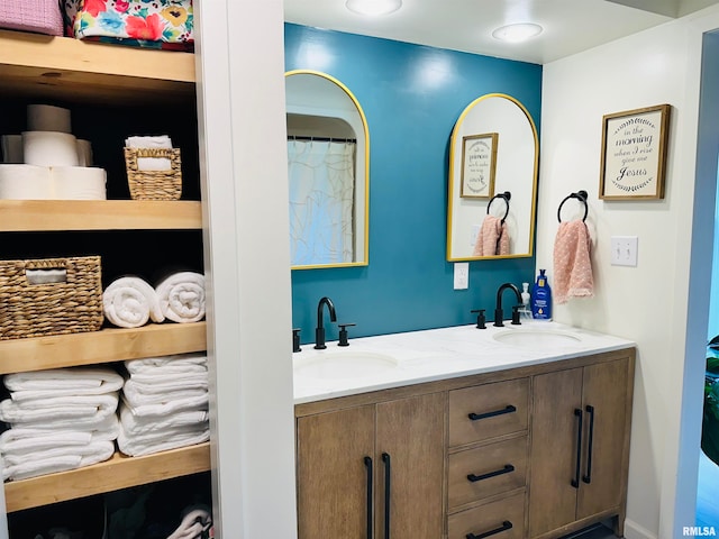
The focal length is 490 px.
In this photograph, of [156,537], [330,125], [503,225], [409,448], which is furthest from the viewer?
[503,225]

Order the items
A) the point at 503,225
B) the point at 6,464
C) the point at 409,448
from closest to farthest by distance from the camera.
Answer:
the point at 6,464 → the point at 409,448 → the point at 503,225

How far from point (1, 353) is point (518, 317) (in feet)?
6.77

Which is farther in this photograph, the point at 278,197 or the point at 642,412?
the point at 642,412

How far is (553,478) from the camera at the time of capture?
196cm

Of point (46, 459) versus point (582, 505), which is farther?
point (582, 505)

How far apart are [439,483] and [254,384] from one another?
2.98 feet

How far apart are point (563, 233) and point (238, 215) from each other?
67.5 inches

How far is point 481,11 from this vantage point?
1.85 meters

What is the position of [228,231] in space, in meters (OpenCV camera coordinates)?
(-0.29, -0.08, 1.08)

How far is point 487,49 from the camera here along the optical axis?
7.36ft

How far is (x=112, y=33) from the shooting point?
40.9 inches

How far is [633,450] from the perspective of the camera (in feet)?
7.02

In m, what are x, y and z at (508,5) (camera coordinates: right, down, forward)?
(0.55, -0.97, 1.80)

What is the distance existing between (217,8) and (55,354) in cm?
82

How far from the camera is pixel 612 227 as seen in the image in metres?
2.19

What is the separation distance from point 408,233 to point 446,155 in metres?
0.41

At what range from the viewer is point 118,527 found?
1438 millimetres

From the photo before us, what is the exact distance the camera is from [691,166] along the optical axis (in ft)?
6.14

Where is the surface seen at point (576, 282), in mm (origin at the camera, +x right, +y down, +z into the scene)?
(992, 59, 2234)

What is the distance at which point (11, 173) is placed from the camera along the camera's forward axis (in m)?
1.06

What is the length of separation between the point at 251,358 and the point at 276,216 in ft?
1.10

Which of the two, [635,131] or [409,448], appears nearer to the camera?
[409,448]
